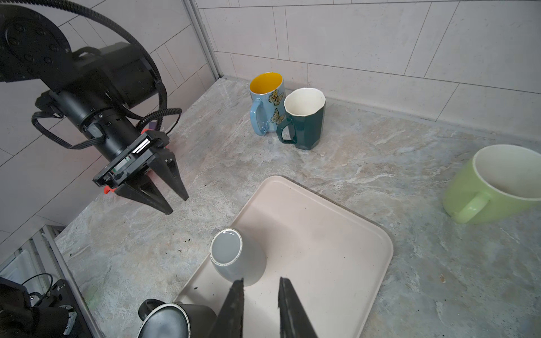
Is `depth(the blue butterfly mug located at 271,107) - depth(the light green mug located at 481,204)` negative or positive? positive
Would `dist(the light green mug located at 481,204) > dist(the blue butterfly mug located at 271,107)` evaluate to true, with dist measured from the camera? no
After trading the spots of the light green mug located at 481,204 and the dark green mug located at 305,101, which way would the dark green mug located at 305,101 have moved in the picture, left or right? right
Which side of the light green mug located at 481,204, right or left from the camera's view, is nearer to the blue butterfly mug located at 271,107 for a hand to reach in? left
